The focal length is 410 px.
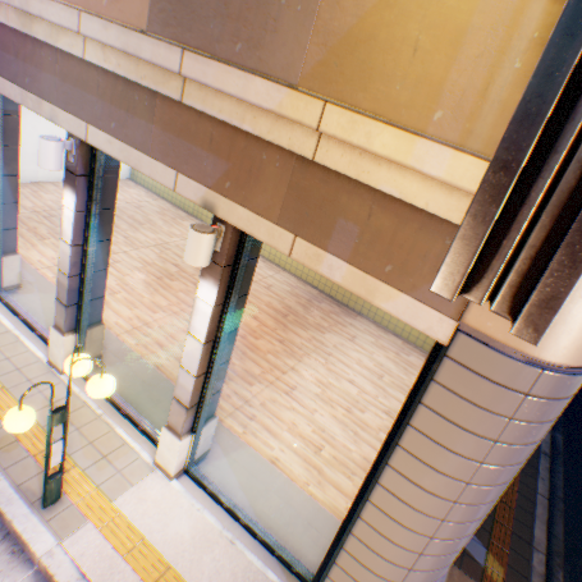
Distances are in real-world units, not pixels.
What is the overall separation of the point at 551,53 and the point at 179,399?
231 inches

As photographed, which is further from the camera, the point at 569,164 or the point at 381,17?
the point at 381,17

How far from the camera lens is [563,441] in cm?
1022

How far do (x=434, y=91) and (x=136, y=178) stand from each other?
52.3 ft

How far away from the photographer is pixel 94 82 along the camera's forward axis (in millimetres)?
5239

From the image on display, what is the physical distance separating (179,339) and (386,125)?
7.38 meters

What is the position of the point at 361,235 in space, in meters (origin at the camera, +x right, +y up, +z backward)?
(0.66, 0.52, -3.73)

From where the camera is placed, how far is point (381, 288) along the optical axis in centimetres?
375

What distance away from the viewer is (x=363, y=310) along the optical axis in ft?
40.8

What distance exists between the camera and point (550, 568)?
7139mm

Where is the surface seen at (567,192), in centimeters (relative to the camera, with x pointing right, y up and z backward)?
(82, 29, -113)

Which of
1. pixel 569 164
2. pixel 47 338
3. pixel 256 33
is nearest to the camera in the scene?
pixel 569 164

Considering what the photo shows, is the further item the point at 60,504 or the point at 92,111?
the point at 60,504

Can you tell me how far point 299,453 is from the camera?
7598 mm

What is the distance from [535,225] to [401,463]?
11.3ft

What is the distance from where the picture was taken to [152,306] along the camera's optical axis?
1011 cm

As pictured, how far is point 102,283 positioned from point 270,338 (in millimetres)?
4203

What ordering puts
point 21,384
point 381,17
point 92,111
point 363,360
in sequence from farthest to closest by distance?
point 363,360 → point 21,384 → point 92,111 → point 381,17

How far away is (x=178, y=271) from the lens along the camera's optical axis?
11.8 m

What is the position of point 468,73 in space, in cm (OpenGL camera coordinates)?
(126, 154, -269)

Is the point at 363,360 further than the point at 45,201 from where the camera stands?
No

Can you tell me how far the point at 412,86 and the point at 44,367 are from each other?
7.69 metres

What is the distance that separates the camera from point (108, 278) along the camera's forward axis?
10606 mm
